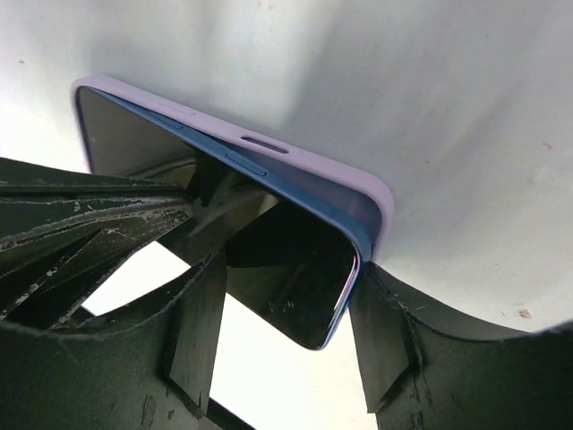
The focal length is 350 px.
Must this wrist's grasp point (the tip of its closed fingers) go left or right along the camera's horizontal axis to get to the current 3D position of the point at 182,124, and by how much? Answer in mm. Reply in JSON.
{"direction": "left", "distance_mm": 42}

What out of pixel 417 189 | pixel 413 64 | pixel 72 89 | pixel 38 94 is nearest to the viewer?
pixel 413 64

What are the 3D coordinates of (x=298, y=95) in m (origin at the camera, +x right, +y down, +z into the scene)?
(0.004, -0.042, 0.128)

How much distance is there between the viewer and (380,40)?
0.108 m

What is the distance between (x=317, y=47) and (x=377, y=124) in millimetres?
33

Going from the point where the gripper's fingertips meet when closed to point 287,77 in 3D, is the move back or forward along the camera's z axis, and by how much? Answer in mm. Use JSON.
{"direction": "back", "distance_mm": 23}

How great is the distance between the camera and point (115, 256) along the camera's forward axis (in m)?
0.136

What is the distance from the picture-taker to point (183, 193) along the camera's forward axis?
5.57 inches

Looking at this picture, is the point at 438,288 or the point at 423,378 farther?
the point at 438,288

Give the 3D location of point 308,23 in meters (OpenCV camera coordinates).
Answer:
(0.007, -0.060, 0.114)

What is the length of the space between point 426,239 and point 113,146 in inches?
5.72

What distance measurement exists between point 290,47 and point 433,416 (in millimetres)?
113

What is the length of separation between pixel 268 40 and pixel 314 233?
2.75 inches

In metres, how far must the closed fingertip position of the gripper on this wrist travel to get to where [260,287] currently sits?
0.020

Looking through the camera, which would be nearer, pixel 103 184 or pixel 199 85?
pixel 103 184

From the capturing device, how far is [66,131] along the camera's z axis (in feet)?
0.642

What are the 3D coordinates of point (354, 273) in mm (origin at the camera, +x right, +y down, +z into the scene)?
(24, 23, 125)

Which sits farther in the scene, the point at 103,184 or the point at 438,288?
the point at 438,288

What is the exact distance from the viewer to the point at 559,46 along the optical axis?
0.298 feet

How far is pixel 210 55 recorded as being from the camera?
0.134 meters

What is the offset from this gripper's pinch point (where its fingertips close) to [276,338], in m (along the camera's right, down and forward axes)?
(-0.006, 0.063, 0.066)

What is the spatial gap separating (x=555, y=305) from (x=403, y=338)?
0.301 feet

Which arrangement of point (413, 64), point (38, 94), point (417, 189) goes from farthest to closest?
point (38, 94), point (417, 189), point (413, 64)

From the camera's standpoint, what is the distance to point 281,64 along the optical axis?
125 mm

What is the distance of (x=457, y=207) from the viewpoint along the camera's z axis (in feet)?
0.407

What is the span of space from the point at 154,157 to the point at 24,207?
0.063 meters

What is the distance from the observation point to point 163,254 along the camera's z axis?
21.9cm
